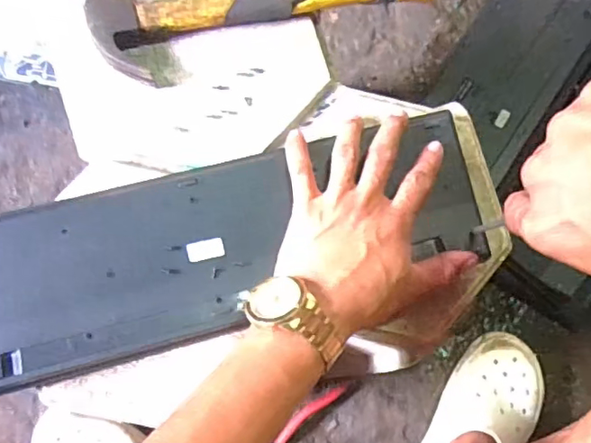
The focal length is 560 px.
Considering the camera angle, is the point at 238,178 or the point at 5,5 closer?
the point at 238,178

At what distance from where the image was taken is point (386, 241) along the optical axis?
0.387 metres

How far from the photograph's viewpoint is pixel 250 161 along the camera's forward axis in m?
0.429

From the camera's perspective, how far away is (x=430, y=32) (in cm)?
75.8

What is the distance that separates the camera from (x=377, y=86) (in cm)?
74.5

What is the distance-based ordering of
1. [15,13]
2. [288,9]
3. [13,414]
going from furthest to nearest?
[15,13] > [13,414] > [288,9]

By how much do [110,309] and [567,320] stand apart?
559 mm

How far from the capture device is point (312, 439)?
649 mm

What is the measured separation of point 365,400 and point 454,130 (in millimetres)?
357

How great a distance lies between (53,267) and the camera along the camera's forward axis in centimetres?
38.8

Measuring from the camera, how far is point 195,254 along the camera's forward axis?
41.0cm

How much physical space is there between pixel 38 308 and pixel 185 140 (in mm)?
165

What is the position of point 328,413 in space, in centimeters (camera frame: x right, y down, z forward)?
(3.9, 23.2, 66.0)

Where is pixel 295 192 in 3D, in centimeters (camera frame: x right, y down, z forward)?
(-0.1, -2.1, 41.4)

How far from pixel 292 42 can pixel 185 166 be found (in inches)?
5.24

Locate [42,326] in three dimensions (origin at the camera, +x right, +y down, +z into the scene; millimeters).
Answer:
(-176, 73, 379)

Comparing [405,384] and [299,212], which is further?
[405,384]

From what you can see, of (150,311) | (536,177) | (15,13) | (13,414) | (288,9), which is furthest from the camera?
(15,13)

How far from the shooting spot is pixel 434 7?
767 mm

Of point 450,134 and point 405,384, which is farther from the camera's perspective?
point 405,384

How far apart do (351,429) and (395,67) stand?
46.2 cm

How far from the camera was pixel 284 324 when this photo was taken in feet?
1.151

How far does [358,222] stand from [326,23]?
425 millimetres
